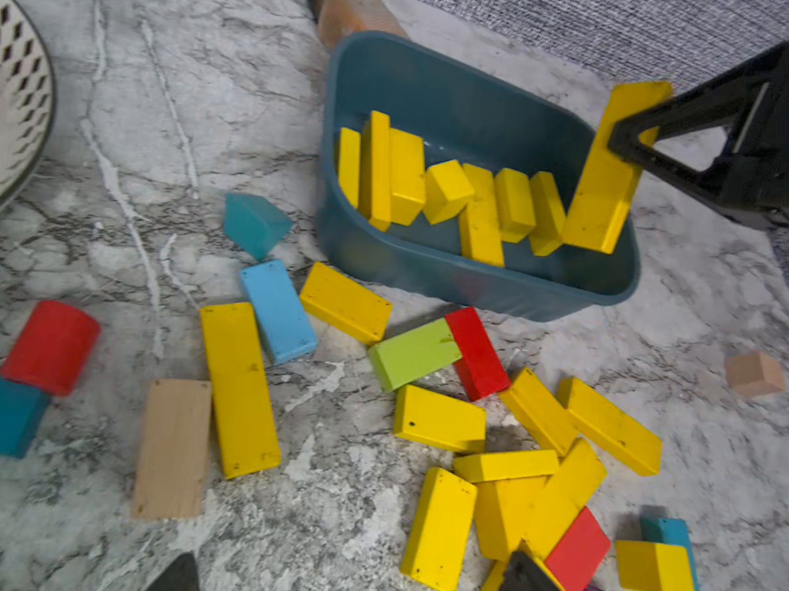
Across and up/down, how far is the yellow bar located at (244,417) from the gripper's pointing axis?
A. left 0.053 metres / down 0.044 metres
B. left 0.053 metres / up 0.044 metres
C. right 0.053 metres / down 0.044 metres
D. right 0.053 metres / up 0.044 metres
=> A
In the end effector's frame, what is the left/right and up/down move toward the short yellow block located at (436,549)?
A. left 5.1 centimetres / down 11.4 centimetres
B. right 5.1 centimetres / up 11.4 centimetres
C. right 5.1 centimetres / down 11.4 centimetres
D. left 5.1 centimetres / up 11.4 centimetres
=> C
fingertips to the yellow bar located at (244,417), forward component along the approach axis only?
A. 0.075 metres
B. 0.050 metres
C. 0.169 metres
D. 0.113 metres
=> D
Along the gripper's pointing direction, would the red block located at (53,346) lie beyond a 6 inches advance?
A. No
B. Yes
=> A
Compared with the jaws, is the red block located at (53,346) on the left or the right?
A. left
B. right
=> A
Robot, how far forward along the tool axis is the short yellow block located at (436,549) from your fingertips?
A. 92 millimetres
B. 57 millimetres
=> A
